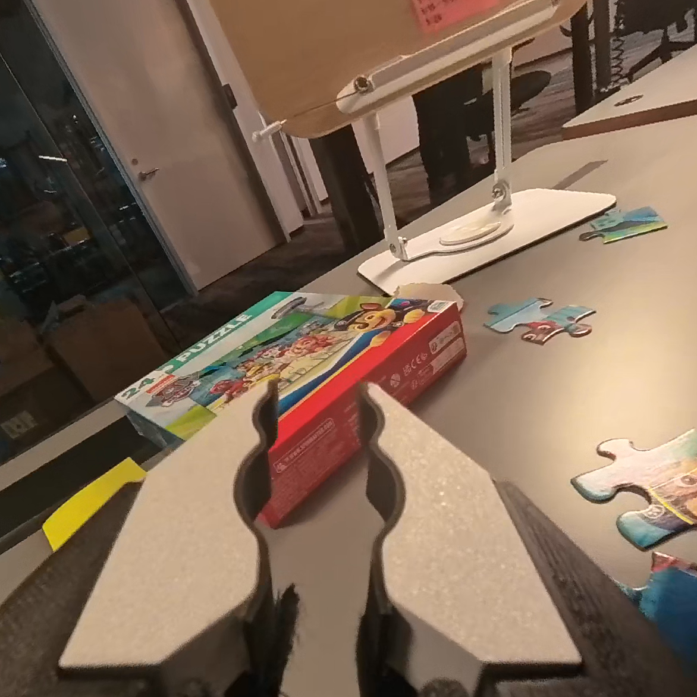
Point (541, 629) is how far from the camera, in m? approx. 0.063 m
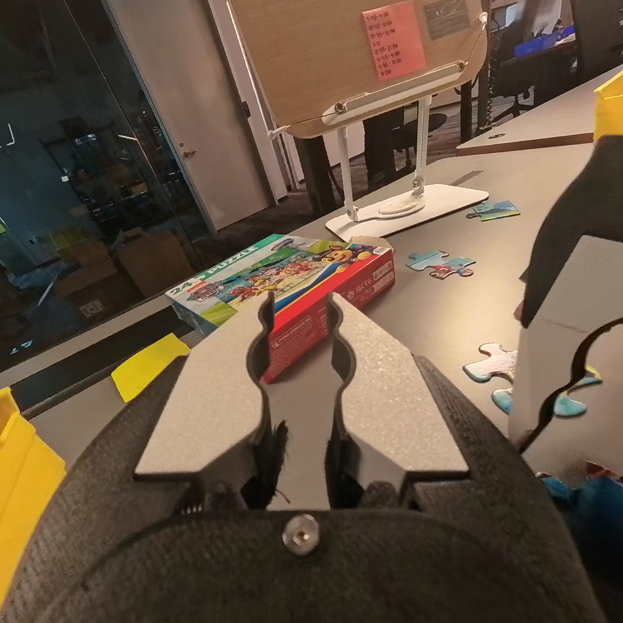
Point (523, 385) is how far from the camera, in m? approx. 0.135 m
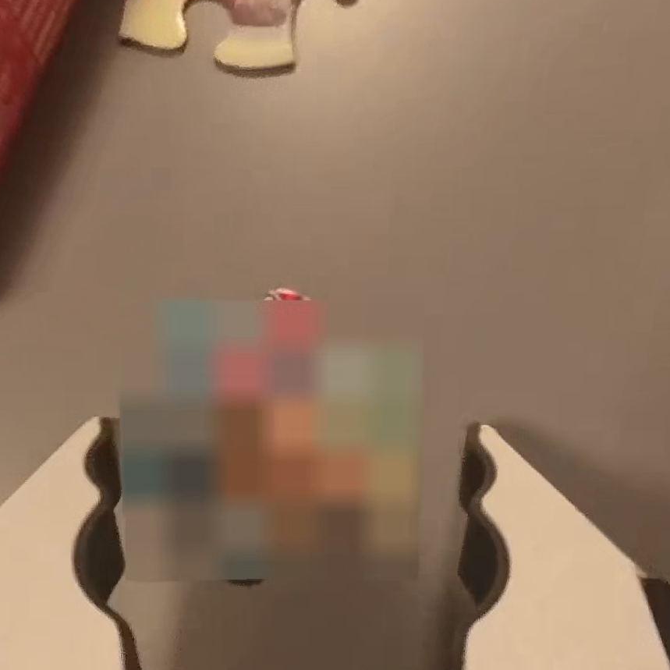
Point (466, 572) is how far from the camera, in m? approx. 0.106 m
